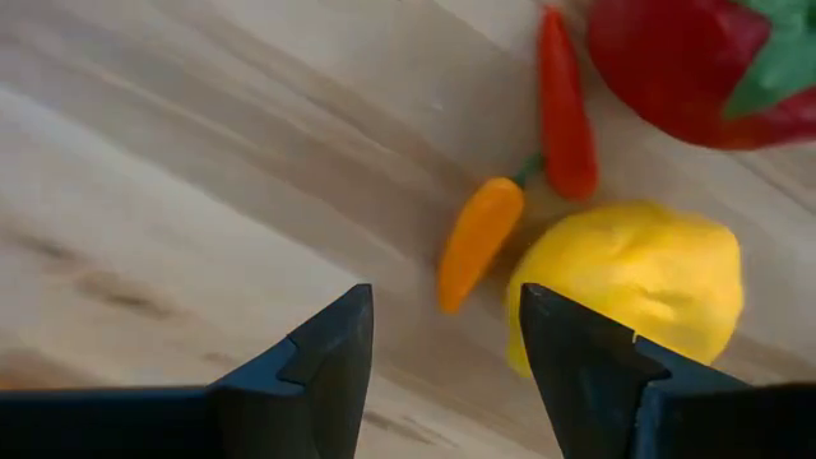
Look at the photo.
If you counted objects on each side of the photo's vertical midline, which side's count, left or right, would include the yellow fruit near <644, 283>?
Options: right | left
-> right
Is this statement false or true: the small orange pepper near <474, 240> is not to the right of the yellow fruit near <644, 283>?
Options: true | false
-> true
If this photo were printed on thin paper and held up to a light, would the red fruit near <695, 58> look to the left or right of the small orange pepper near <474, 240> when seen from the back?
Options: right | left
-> left
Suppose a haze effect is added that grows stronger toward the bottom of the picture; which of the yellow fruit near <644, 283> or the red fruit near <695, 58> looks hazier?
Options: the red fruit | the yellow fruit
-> the yellow fruit
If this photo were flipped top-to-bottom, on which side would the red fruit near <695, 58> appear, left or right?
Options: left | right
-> right
